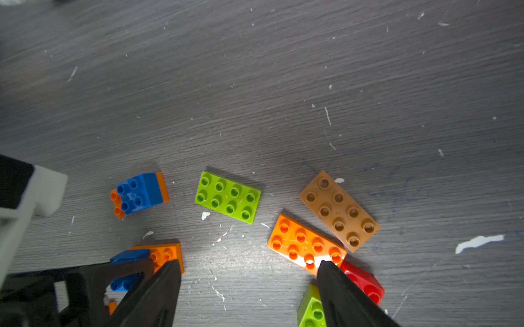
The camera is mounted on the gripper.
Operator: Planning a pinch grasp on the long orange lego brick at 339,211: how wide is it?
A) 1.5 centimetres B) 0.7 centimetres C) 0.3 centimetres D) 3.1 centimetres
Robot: D
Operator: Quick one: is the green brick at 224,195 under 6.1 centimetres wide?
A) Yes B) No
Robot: A
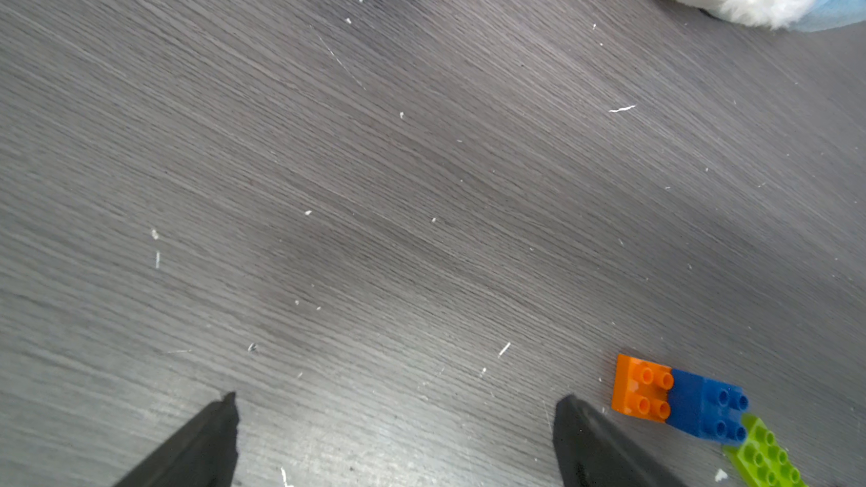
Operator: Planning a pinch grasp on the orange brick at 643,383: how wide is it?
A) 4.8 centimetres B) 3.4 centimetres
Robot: B
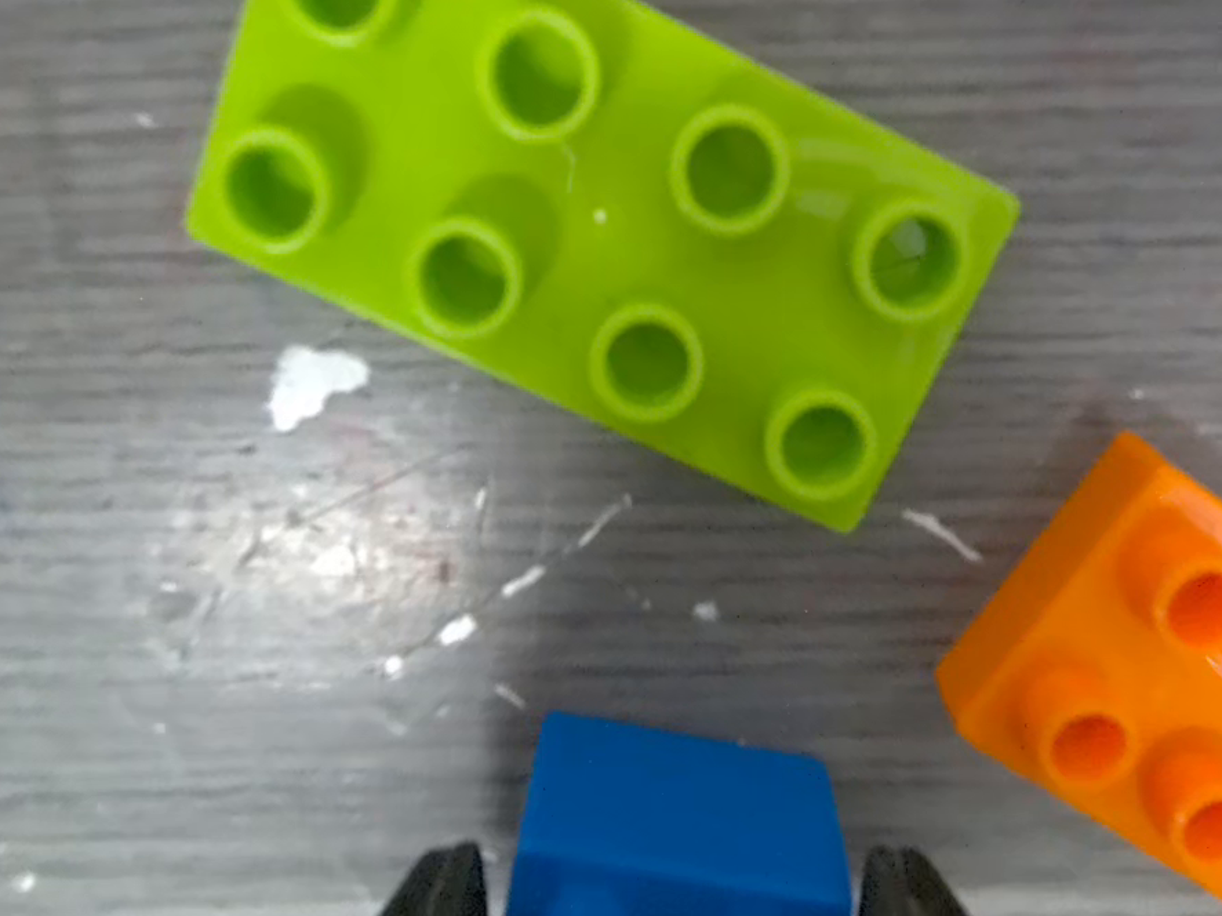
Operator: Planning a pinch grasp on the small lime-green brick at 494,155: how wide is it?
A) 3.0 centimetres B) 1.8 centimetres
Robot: A
